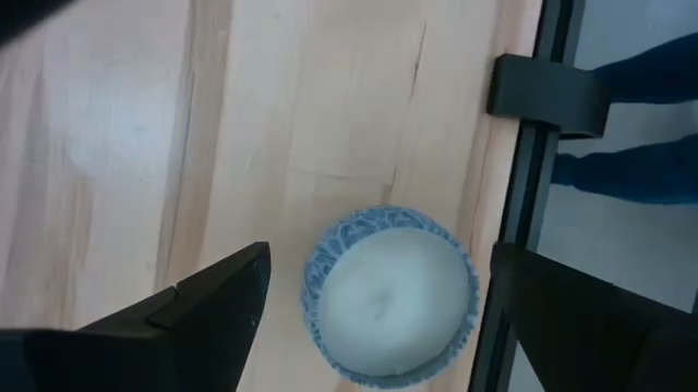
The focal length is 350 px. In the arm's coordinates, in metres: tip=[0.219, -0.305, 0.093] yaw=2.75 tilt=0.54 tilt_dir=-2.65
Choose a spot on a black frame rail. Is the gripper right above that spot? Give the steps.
Black frame rail: pixel (524, 218)
Going straight down, the gripper lands at: (359, 256)
Gap right in the image ≈ 0.100 m
Gap up in the image ≈ 0.014 m
Image right, in the arm's axes = (cos(yaw), sin(yaw)) = (cos(2.75), sin(2.75)) = (-0.924, 0.382)
Image up, in the arm's axes = (-sin(yaw), cos(yaw)) = (-0.382, -0.924)
Move = gap right · image right + gap up · image up = 0.100 · (-0.924, 0.382) + 0.014 · (-0.382, -0.924) = (-0.098, 0.025) m
Goal = tip + move = (0.219, -0.305) + (-0.098, 0.025) = (0.121, -0.280) m
Length of the move = √((-0.098)² + 0.025²) = 0.101 m
Lined up (within 0.02 m)? 0.101 ≥ 0.02, so no
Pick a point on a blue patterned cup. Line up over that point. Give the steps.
Blue patterned cup: pixel (390, 294)
Going straight down, the gripper lands at: (359, 256)
Gap right in the image ≈ 0.014 m
Gap up in the image ≈ -0.016 m
Image right, in the arm's axes = (cos(yaw), sin(yaw)) = (cos(2.75), sin(2.75)) = (-0.924, 0.382)
Image up, in the arm's axes = (-sin(yaw), cos(yaw)) = (-0.382, -0.924)
Move = gap right · image right + gap up · image up = 0.014 · (-0.924, 0.382) + (-0.016) · (-0.382, -0.924) = (-0.007, 0.020) m
Goal = tip + move = (0.219, -0.305) + (-0.007, 0.020) = (0.212, -0.285) m
Length of the move = √((-0.007)² + 0.020²) = 0.021 m
Already lined up (within 0.02 m)? 0.021 ≥ 0.02, so no
